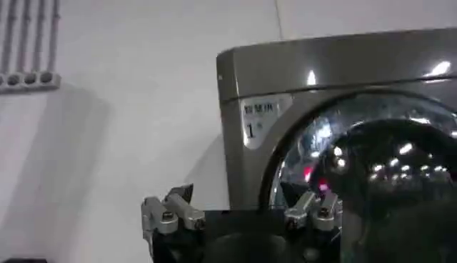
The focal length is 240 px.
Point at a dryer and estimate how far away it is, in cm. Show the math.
Position in the image: (338, 104)
Edge pixels: (335, 36), (350, 188)
Apparent size = √((350 − 335)² + (188 − 36)²) = 153 px
True size ≈ 37.8 cm
Depth = focal length × true size / apparent size = 240 × 37.8 / 153 = 59.3 cm
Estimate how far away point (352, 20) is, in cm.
165.3
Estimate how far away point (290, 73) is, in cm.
57.9
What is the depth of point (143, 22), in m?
1.721
